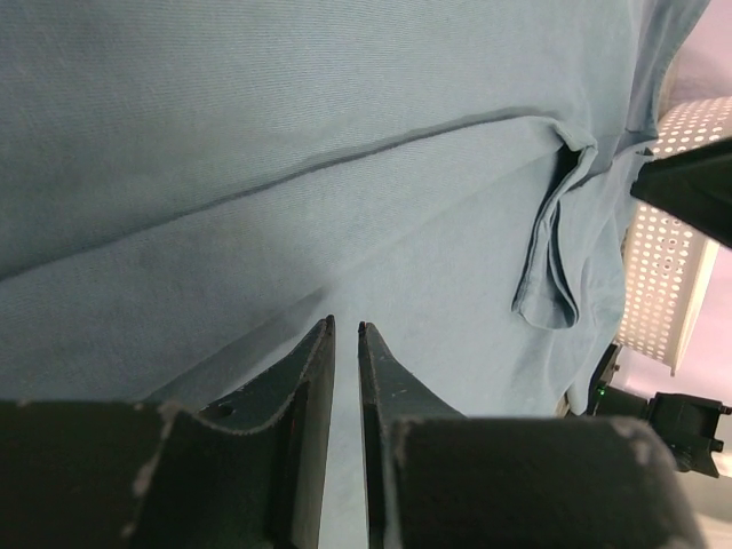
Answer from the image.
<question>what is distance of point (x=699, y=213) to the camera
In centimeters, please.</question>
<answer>28.9cm</answer>
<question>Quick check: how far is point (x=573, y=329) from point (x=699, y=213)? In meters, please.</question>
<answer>0.143m</answer>
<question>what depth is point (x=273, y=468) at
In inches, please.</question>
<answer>2.4in</answer>
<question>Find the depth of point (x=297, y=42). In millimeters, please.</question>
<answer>134mm</answer>
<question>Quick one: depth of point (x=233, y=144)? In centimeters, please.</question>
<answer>12.6cm</answer>
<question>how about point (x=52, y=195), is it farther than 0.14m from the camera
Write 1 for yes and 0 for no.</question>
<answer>0</answer>
